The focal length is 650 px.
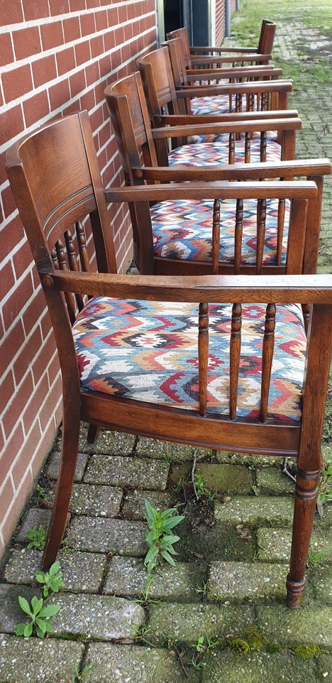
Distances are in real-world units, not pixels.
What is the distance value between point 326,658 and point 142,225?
1.36 m

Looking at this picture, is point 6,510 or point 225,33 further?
point 225,33

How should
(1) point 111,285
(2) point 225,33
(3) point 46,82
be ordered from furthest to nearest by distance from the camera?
1. (2) point 225,33
2. (3) point 46,82
3. (1) point 111,285

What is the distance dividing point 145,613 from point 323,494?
2.14 feet

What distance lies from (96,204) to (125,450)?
0.80 metres

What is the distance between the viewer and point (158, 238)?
2198 mm

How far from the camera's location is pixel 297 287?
1188mm

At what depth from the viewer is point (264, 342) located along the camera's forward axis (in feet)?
4.14

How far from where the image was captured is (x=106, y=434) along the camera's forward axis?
7.15 feet

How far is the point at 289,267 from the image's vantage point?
1.92 meters

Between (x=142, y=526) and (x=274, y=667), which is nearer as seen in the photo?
(x=274, y=667)

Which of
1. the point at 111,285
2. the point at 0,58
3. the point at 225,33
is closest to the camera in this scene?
the point at 111,285

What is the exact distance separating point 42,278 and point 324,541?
1.04 metres

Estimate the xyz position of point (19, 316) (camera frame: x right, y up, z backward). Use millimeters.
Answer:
(-391, 67, -1751)

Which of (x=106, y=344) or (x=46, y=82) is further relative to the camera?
(x=46, y=82)

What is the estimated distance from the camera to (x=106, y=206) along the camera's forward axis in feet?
6.05

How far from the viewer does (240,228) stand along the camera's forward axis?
1839mm

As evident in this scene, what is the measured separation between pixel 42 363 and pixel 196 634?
0.89 metres

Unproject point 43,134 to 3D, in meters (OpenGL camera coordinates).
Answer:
(-0.28, 0.47, -1.50)

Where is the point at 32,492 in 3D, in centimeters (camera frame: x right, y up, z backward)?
(-39, -44, -192)

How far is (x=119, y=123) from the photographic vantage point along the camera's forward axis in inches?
81.8

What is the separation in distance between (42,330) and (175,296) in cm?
82

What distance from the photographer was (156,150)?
8.74 feet
